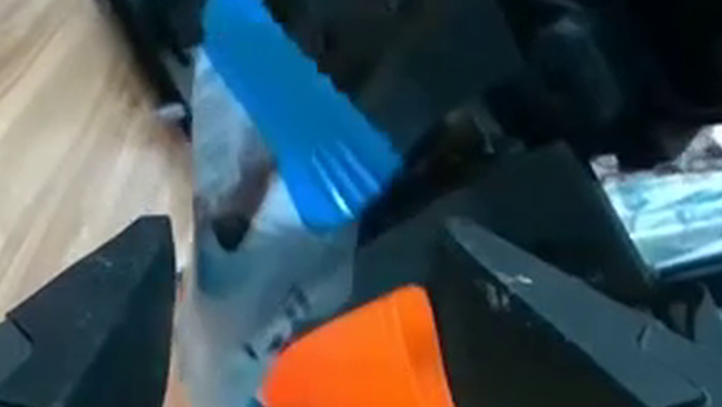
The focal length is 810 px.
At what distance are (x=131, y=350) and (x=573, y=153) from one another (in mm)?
118

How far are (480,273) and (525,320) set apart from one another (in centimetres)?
1.0

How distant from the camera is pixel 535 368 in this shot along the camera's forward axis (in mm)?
82

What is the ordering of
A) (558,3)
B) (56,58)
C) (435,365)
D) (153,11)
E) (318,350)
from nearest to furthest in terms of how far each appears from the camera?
(558,3) → (56,58) → (153,11) → (318,350) → (435,365)

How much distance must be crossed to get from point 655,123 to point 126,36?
44.8cm

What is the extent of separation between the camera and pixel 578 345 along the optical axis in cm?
7.5

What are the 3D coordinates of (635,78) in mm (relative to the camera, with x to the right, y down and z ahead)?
(59, -28, 185)

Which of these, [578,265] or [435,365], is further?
[435,365]

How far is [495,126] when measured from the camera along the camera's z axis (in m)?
0.187

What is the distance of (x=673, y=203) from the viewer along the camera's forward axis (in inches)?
123.86

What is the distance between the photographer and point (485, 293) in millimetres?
91

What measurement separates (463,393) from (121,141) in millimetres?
451

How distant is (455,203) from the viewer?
175 millimetres

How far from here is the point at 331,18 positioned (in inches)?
7.06

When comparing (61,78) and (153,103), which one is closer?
(61,78)

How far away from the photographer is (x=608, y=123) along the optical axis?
0.187 metres

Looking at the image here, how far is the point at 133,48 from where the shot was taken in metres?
0.567

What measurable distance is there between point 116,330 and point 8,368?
0.037ft

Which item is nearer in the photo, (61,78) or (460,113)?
(460,113)

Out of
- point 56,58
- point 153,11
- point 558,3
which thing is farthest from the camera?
point 153,11

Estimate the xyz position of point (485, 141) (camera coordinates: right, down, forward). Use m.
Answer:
(0.027, -0.014, 0.184)

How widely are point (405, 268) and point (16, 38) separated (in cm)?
33.3

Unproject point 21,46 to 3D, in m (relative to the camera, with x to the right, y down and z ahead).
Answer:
(-0.190, -0.087, 0.426)
